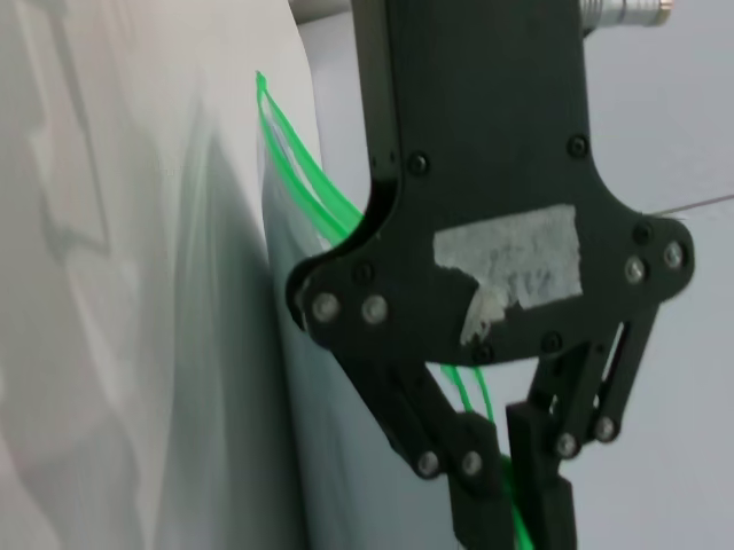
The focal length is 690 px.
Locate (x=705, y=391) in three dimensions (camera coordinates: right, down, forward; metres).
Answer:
(0.228, 0.079, 0.484)

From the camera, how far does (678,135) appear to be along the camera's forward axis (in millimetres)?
559

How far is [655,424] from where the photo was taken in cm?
48.3

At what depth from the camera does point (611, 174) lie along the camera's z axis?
1.838 ft

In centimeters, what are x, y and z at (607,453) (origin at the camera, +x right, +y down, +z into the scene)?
(16.0, 12.2, 48.2)

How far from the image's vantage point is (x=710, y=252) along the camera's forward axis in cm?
52.0

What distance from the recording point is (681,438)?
47.6 cm

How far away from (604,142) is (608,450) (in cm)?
24.8

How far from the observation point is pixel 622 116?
0.576 meters

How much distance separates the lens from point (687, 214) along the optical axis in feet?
1.751

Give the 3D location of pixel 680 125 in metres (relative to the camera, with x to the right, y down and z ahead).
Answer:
(0.245, -0.121, 0.562)

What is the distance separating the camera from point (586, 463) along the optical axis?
0.483 m

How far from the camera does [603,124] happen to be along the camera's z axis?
577mm
